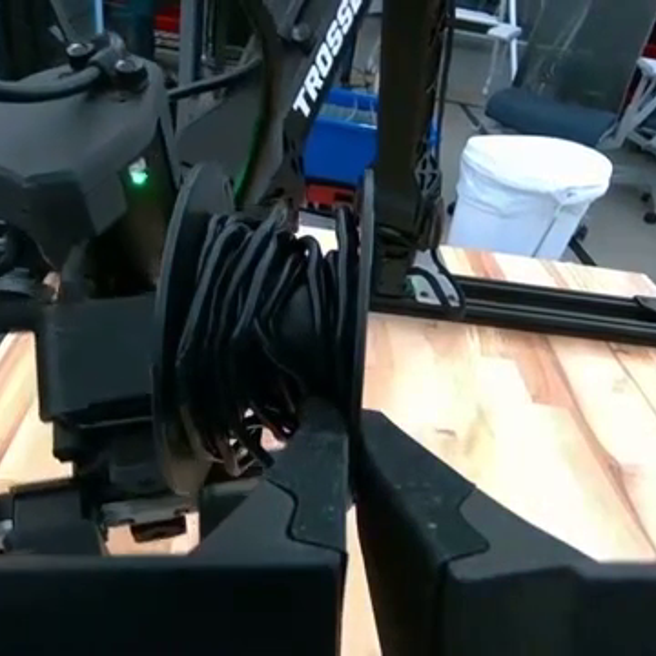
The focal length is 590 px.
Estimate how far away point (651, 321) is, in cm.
69.4
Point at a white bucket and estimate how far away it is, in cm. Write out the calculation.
Location: (533, 179)
Opposite edges: (458, 184), (587, 205)
Size in pixels = sqrt((587 - 458)**2 + (205 - 184)**2) = 131 px
Actual size ~ 37.1 cm
Depth = focal length * actual size / size in pixels = 590 * 37.1 / 131 = 167.1 cm
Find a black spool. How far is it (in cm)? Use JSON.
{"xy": [261, 299], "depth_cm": 12.3}
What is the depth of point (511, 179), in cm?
162.0
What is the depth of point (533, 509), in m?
0.454
